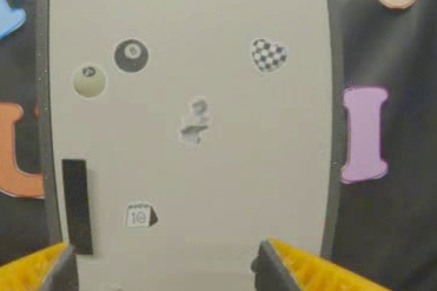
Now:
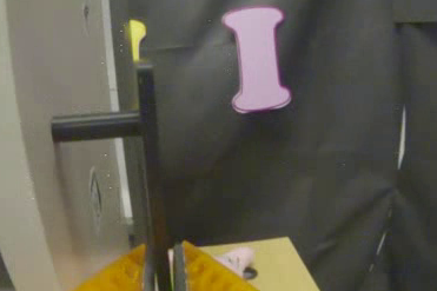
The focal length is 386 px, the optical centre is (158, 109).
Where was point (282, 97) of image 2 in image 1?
[380, 169]
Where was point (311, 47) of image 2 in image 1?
[405, 122]
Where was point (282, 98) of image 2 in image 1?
[380, 170]
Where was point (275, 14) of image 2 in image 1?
[381, 94]
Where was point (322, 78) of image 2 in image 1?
[412, 150]
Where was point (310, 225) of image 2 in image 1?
[385, 279]
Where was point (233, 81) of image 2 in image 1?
[343, 155]
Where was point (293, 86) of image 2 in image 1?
[390, 159]
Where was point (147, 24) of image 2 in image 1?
hidden
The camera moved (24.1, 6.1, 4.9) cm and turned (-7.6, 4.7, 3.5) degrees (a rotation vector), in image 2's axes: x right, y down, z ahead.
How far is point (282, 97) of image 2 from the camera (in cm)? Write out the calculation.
In image 1: (380, 169)
Lens distortion: too large to triangulate
Depth by eye ≈ 102.0 cm
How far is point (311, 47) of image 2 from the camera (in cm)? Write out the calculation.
In image 1: (405, 122)
Lens distortion: too large to triangulate
Depth by eye ≈ 99.8 cm
